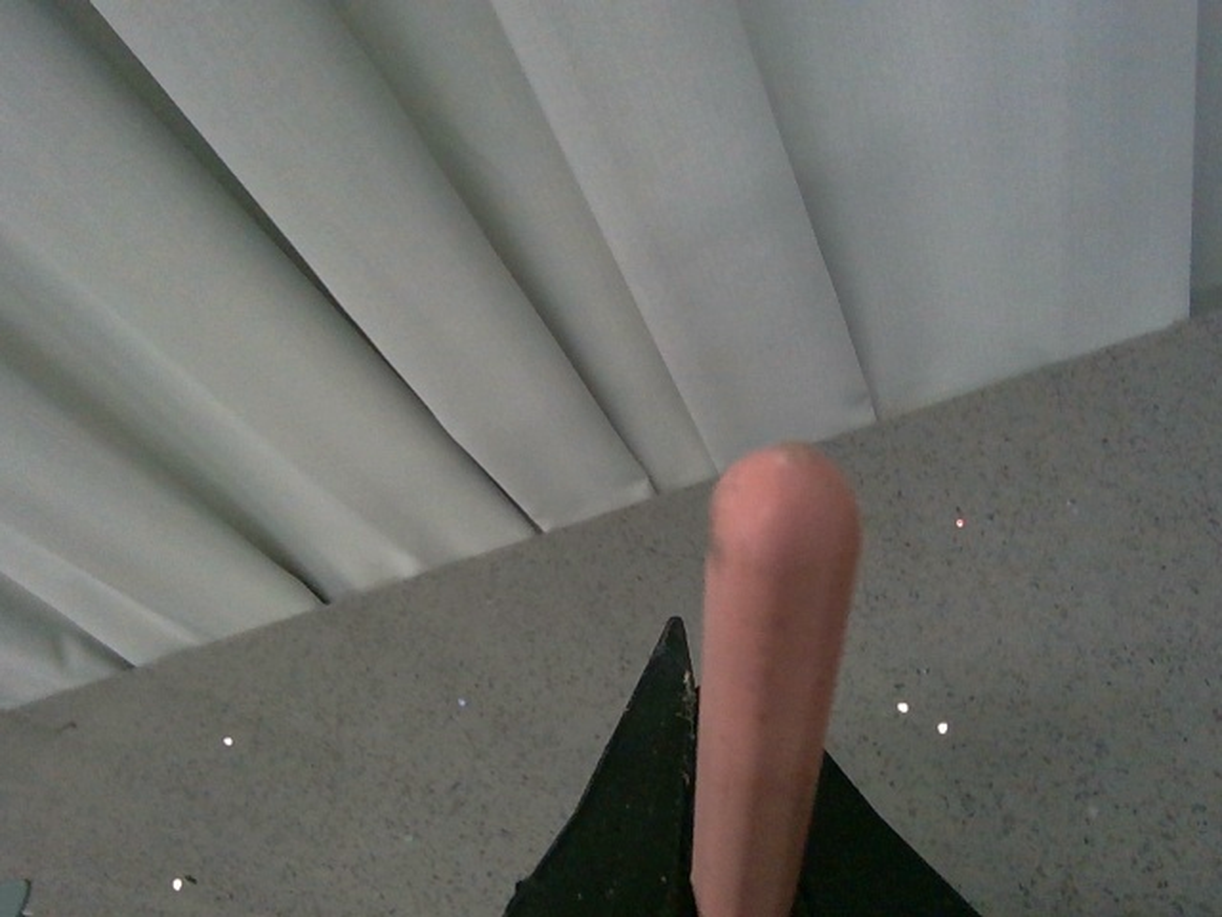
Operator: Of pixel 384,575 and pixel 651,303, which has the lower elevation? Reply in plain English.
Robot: Of pixel 384,575 and pixel 651,303, pixel 384,575 is lower.
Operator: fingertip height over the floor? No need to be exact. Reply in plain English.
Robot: The fingertips are 257 mm off the floor.
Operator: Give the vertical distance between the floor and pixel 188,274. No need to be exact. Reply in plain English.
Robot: Pixel 188,274 is 246 mm above the floor.
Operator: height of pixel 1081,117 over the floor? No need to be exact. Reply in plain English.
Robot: Relative to the floor, the height of pixel 1081,117 is 137 mm.
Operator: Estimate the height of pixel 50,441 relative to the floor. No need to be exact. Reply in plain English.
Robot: Pixel 50,441 is 197 mm above the floor.
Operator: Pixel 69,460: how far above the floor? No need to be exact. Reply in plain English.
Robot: Pixel 69,460 is 181 mm above the floor.
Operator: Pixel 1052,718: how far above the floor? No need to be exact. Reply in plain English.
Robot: Measured up from the floor, pixel 1052,718 is at 0 mm.
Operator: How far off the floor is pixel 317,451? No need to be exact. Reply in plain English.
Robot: Pixel 317,451 is 126 mm above the floor.
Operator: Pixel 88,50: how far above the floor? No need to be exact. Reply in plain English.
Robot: Relative to the floor, the height of pixel 88,50 is 334 mm.
